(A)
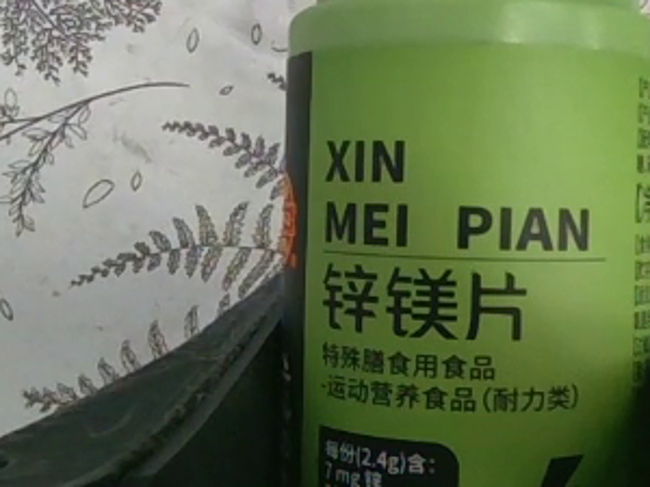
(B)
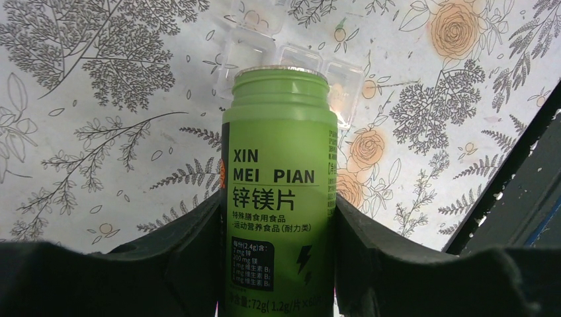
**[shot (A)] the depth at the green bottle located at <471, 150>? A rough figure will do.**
roughly 4 inches

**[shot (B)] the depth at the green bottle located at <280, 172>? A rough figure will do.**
roughly 4 inches

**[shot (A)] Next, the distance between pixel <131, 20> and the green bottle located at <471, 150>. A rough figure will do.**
roughly 6 inches

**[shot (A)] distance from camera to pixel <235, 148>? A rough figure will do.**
roughly 9 inches

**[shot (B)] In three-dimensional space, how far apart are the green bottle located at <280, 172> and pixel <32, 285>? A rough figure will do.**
roughly 3 inches

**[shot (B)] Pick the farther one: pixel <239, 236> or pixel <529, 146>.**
pixel <529, 146>

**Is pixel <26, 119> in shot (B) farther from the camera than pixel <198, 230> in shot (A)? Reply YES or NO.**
NO

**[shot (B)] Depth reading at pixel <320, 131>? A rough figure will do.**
roughly 4 inches

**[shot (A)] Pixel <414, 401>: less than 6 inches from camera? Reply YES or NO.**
YES

